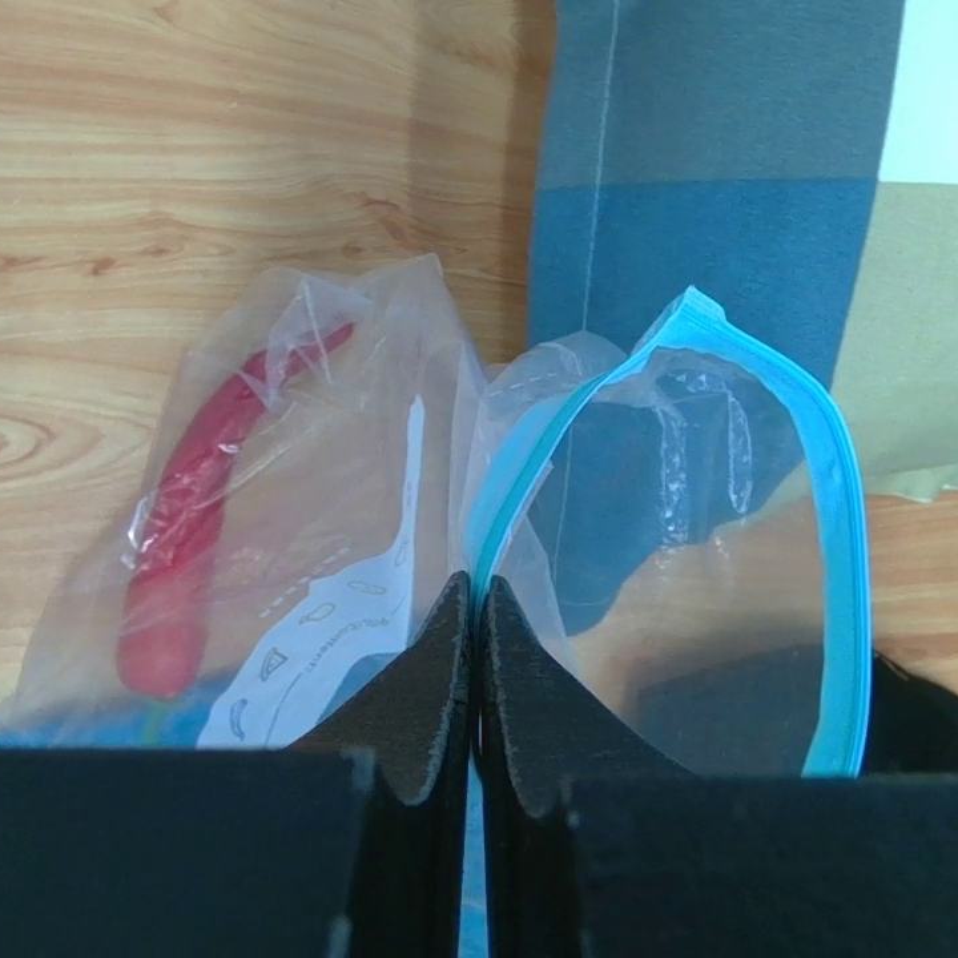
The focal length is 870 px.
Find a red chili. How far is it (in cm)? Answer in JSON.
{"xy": [190, 519], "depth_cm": 33.4}
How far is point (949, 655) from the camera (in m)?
0.460
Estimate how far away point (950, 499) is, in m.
0.452
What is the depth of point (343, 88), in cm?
34.7
